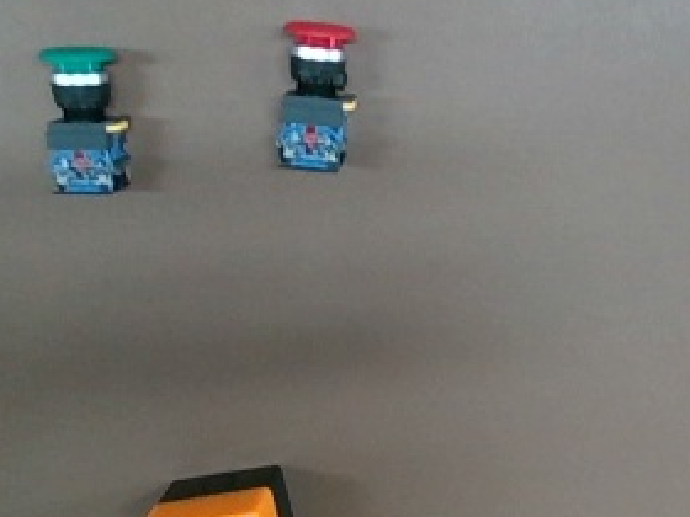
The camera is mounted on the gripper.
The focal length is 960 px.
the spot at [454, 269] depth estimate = 56 cm
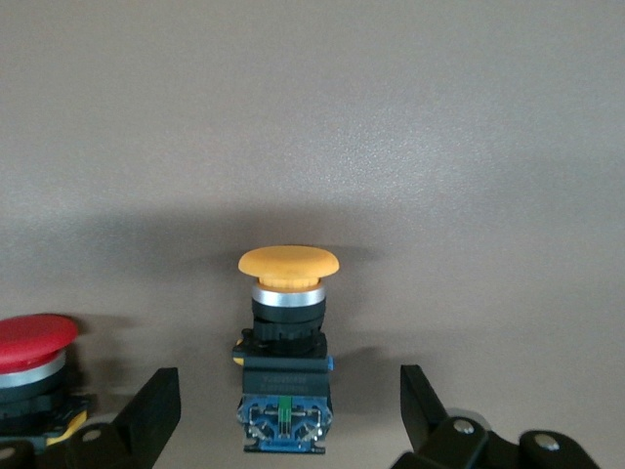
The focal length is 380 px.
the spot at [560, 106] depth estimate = 16 cm
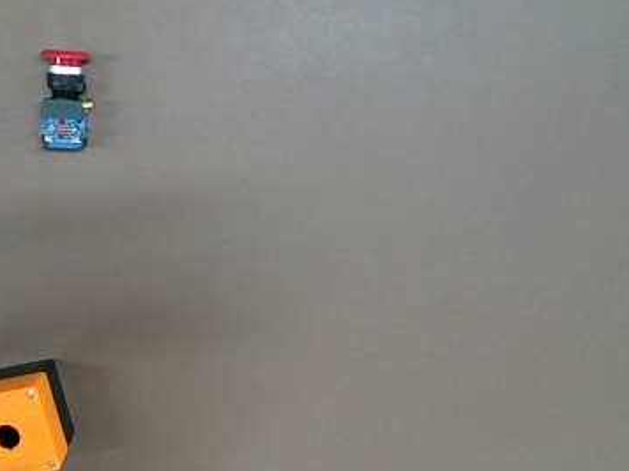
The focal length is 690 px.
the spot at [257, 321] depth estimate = 61 cm
